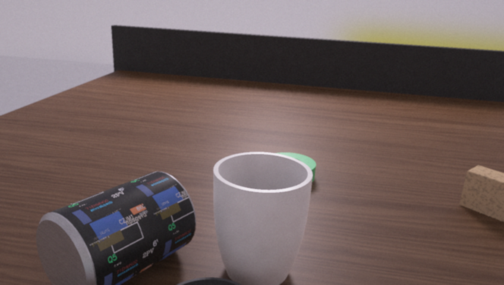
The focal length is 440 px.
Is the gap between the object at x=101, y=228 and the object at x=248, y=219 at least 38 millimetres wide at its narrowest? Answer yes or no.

No

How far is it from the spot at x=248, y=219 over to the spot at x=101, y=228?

Roughly 107 millimetres

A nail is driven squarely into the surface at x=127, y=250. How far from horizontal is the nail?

Roughly 14 deg

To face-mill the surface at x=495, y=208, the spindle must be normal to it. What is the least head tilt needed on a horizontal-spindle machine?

Roughly 0 deg

